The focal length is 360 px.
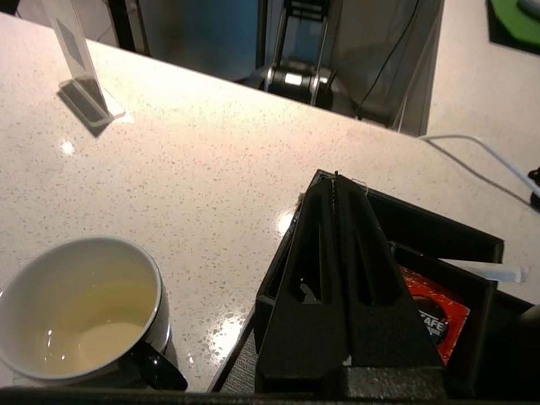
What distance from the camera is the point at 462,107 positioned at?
1.656ft

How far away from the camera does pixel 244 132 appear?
1.450 feet

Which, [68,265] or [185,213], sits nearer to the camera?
[68,265]

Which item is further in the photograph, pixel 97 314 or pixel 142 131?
pixel 142 131

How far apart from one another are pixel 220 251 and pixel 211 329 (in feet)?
0.237

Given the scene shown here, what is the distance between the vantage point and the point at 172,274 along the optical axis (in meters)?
0.335

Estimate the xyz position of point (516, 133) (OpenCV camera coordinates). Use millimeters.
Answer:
(350, -99, 481)

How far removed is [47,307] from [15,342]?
3.2cm

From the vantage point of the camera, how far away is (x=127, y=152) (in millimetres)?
413

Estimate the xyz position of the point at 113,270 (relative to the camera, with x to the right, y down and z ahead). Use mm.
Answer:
(-107, 47, 261)

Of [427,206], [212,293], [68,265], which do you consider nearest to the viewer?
[68,265]

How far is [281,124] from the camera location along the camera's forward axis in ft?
1.492

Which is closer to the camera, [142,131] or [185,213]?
[185,213]

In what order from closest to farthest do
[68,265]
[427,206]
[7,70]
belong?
1. [68,265]
2. [427,206]
3. [7,70]

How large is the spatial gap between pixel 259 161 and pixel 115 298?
0.204 metres

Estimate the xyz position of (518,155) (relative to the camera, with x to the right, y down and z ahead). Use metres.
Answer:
(0.332, -0.063, 0.454)

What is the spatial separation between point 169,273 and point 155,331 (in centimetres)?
10.3

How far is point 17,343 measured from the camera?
0.223 m

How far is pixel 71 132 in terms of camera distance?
431 millimetres

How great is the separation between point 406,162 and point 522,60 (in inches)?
15.26

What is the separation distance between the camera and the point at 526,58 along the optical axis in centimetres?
60.4

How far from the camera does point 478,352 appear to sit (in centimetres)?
23.7

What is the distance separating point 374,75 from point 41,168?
4.449 ft
